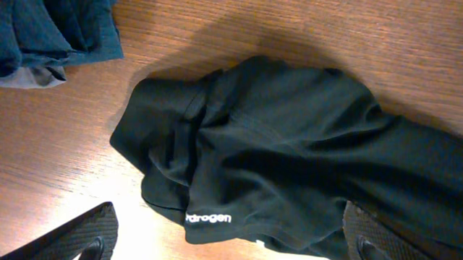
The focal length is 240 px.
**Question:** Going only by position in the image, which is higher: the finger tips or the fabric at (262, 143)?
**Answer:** In the image, the fabric at (262, 143) appears higher than the finger tips.

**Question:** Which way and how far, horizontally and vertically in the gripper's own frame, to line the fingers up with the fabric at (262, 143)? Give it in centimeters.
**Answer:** The sideways and vertical offset from the gripper's axis to the fabric at (262, 143) is 2.8 cm to the right and 3.1 cm down.

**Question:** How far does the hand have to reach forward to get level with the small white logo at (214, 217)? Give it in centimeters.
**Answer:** Around 8.8 cm forward.

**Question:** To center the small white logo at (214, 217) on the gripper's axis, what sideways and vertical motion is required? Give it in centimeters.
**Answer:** Go 1.6 cm to the left and 9.5 cm down.

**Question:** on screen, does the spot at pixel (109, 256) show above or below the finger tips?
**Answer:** The spot at pixel (109, 256) appears below the finger tips in the camera image.

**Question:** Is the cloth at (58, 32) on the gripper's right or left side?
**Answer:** Easy: left.

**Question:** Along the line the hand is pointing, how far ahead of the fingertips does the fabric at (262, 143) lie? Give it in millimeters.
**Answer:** 114 mm forward.

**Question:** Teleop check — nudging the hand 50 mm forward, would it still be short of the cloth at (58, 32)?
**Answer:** yes

